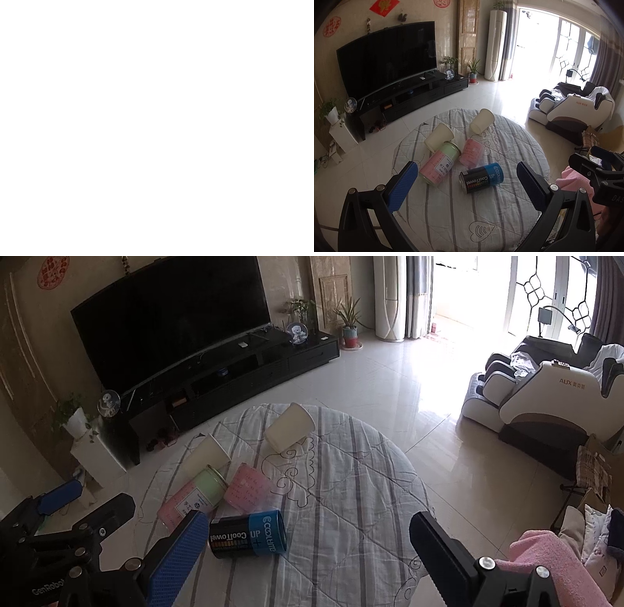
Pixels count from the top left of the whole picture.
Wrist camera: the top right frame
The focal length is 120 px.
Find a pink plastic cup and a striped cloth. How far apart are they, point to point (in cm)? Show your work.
Pink plastic cup: at (472, 153), depth ≈ 34.1 cm
Striped cloth: at (507, 194), depth ≈ 30.0 cm
Difference in the image plane ≈ 16.3 cm
Depth difference = 34.1 - 30.0 = 4.1 cm
Distance = √(difference in the image plane² + depth difference²) = √(16.3² + 4.1²) = 16.8 cm
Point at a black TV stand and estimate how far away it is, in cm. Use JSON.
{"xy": [411, 97], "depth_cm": 155.9}
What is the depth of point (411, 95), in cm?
157.7
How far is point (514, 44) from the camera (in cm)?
217.0
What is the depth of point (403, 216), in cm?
22.7
